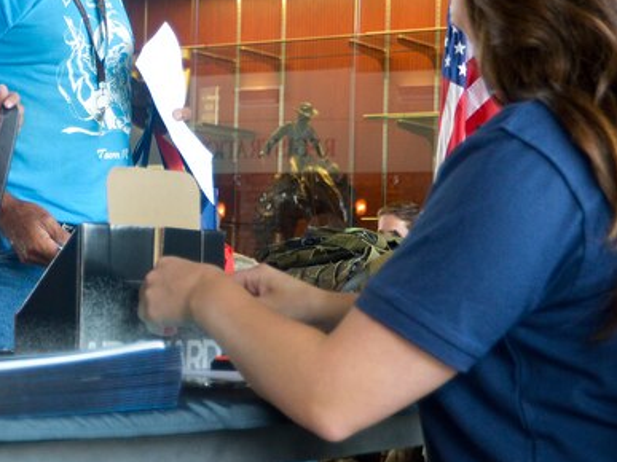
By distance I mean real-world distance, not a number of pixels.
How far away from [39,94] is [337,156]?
4.21 meters

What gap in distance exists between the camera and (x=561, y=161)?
137 cm

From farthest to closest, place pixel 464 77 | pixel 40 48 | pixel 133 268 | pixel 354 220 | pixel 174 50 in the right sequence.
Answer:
pixel 354 220, pixel 464 77, pixel 40 48, pixel 174 50, pixel 133 268

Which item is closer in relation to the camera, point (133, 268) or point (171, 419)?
point (171, 419)

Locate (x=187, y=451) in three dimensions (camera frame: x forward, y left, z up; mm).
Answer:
(1373, 110, -199)

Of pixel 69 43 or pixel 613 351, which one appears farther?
pixel 69 43

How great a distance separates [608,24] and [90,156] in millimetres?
1351

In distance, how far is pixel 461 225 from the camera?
1.34 meters

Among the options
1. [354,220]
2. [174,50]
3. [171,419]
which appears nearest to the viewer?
[171,419]

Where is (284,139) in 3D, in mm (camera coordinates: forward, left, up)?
(6914, 109, 419)

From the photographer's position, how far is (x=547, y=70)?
1455 mm

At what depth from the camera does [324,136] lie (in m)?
6.80

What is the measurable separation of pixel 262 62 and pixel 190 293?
5487 millimetres

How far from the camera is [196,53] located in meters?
7.17

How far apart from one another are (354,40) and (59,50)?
4.16 metres

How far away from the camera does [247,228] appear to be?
6962 millimetres

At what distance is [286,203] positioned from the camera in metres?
6.86

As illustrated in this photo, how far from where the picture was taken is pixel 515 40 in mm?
1474

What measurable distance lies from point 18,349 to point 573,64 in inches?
28.2

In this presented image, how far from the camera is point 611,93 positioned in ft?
4.73

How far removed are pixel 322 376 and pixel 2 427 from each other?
0.35 m

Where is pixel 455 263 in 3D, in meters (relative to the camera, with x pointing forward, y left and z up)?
(1.33, -0.12, -0.03)

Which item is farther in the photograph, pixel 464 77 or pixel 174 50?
pixel 464 77
